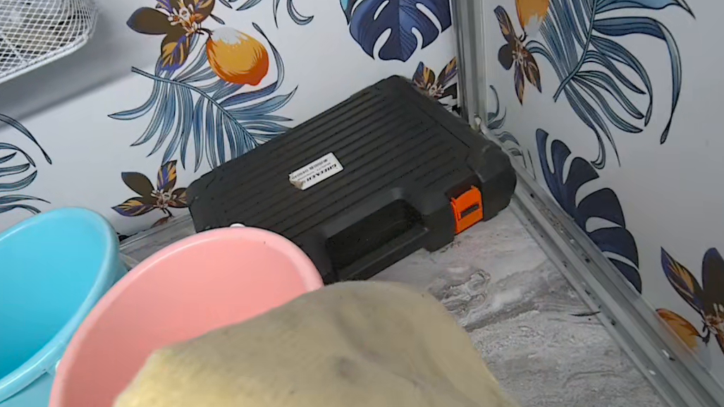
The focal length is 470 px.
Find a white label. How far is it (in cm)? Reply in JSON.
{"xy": [318, 169], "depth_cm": 62.0}
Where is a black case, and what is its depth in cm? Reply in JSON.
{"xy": [413, 157], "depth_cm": 58.5}
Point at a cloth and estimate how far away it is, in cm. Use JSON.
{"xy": [258, 398], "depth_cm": 7.5}
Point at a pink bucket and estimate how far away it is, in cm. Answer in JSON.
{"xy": [234, 272], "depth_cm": 43.0}
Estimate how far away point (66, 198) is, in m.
0.711
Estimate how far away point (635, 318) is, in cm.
47.4
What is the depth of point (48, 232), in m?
0.505
